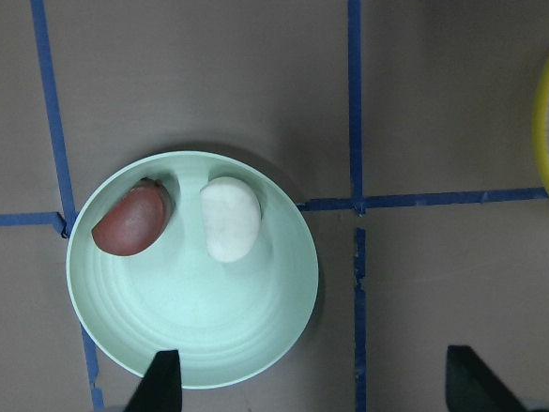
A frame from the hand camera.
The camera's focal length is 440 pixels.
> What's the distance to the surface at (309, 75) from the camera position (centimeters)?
The camera is separated from the surface at (309, 75) by 33.7 cm.
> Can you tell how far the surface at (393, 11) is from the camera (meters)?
Relative to the camera, the surface at (393, 11) sits at a depth of 0.328 m.
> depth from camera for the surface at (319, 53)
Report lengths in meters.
From the viewpoint of this photo, the surface at (319, 53) is 0.334 m away.
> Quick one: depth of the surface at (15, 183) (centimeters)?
From the lens, the surface at (15, 183) is about 35.2 cm away.
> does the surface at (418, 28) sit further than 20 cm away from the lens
yes
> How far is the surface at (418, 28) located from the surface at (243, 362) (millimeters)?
The direct distance between the surface at (418, 28) and the surface at (243, 362) works out to 304 mm.
